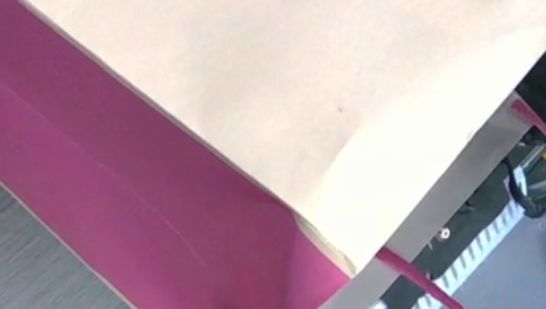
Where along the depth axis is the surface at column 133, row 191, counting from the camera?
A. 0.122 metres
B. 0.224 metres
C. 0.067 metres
A
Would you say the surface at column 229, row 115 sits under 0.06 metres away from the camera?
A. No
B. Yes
A
